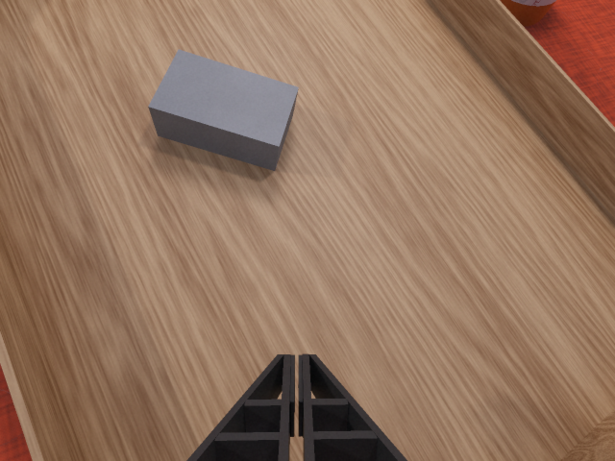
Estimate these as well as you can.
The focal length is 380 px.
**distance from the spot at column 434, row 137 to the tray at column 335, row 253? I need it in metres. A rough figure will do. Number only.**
0.09

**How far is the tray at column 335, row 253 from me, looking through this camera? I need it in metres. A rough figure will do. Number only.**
0.16

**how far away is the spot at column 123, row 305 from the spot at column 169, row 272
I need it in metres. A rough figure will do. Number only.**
0.02

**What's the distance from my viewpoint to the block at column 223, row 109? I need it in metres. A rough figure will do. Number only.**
0.16

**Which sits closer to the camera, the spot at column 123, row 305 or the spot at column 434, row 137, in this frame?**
spot at column 123, row 305

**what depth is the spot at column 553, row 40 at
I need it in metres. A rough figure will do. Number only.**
0.25

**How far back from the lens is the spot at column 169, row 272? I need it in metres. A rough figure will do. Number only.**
0.15

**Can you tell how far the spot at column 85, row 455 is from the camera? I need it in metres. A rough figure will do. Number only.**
0.12

